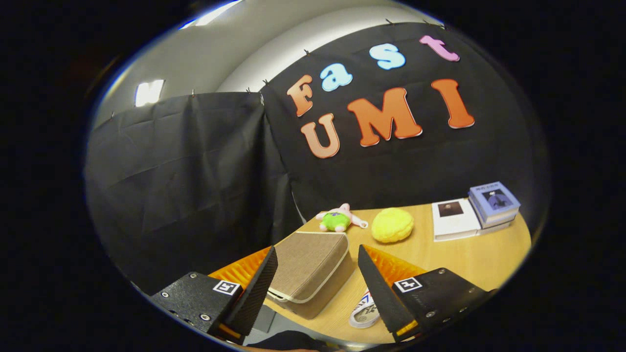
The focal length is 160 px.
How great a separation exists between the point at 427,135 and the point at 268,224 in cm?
124.5

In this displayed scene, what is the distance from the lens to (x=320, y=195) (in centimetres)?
122.7

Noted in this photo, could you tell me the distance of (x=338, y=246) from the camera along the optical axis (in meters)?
0.364

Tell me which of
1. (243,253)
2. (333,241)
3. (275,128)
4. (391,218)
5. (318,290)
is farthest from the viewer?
(275,128)

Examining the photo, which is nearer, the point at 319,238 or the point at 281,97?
the point at 319,238

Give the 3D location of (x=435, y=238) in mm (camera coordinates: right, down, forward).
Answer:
(389, 211, 393)

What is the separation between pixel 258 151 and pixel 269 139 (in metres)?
0.174

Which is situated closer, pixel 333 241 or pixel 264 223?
pixel 333 241

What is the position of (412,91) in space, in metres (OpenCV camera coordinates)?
(0.487, -0.538, 0.590)

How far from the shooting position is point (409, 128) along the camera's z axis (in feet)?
2.241

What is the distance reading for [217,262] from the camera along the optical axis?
2.579 ft

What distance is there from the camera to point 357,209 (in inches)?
40.82

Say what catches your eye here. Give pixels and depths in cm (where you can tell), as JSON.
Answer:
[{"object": "table", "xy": [459, 259]}, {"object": "storage box", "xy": [308, 266], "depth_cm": 30.4}, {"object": "yellow round plush", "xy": [392, 225], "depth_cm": 47.4}]

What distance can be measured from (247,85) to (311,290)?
7.944 feet

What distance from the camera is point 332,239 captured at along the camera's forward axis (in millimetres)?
387

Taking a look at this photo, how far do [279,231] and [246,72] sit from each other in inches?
96.90

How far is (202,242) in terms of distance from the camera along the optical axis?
761 millimetres

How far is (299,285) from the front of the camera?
0.248 metres
